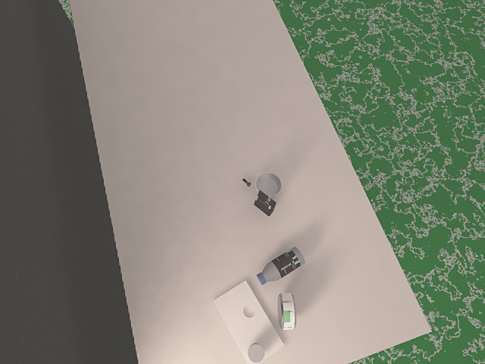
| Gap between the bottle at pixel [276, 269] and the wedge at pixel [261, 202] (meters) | 0.112 m |
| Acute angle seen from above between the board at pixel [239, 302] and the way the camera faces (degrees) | 34 degrees |
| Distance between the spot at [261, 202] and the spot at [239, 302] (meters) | 0.272 m |
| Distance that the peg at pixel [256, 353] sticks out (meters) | 0.038 m |
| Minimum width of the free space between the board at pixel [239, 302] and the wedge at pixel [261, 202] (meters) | 0.189 m |
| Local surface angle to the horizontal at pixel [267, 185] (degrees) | 0 degrees |
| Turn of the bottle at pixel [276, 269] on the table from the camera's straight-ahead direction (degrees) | 57 degrees |
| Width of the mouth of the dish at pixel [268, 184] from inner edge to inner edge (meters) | 0.073 m |
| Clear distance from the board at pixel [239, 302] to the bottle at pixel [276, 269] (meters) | 0.029 m |
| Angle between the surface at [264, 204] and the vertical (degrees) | 14 degrees |
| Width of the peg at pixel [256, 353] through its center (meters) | 0.039 m |
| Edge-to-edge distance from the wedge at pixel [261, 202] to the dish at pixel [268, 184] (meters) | 0.007 m |
